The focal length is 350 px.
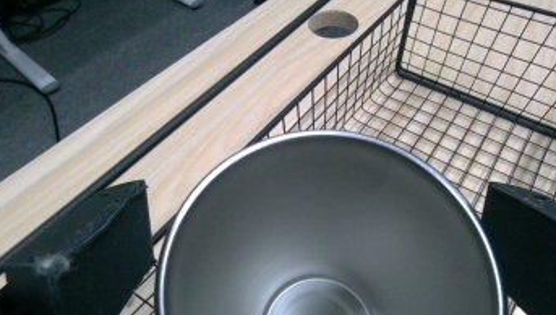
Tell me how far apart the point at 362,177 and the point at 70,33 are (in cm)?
187.5

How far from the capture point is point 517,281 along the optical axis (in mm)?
78

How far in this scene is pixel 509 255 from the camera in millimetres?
81

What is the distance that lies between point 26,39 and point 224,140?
71.21 inches

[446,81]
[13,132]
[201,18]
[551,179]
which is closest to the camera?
[551,179]

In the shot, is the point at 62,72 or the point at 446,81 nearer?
the point at 446,81

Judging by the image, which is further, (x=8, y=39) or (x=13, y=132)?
(x=8, y=39)

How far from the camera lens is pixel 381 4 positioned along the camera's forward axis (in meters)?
0.375

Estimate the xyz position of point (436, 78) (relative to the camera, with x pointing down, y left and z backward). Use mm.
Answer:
(-67, -135, -298)

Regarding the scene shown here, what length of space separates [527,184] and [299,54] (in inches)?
8.38

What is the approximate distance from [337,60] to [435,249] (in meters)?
0.131

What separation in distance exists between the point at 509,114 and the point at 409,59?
8.7 centimetres

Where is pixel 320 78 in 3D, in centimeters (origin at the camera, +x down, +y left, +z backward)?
(-4.3, -2.3, -19.6)

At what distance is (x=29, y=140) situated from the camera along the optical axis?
3.989 ft

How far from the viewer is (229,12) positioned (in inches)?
63.35

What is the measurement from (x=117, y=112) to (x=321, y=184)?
241 millimetres

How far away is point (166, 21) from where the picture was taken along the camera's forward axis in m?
1.607

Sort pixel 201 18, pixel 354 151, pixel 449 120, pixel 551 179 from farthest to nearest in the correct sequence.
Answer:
1. pixel 201 18
2. pixel 449 120
3. pixel 551 179
4. pixel 354 151

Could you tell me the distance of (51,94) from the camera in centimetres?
135.7

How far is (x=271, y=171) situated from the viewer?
118 mm

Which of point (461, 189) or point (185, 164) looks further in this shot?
point (185, 164)

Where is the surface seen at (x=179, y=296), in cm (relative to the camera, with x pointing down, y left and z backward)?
(3.7, 2.7, -9.4)

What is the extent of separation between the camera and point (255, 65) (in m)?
0.329
